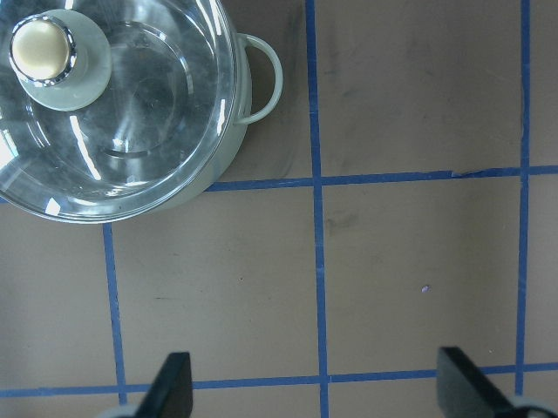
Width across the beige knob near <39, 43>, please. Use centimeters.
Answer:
The beige knob near <39, 43>: about 3.6 cm.
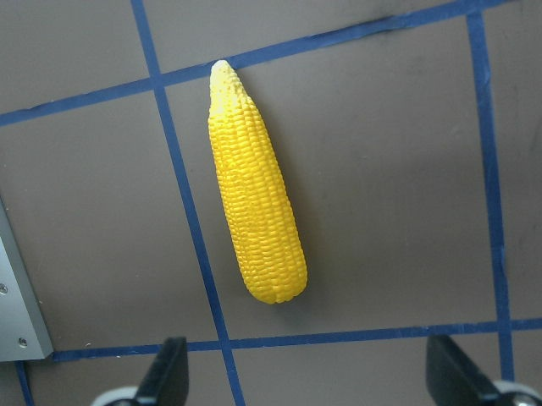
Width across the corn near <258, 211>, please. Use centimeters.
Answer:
The corn near <258, 211>: about 4.6 cm.
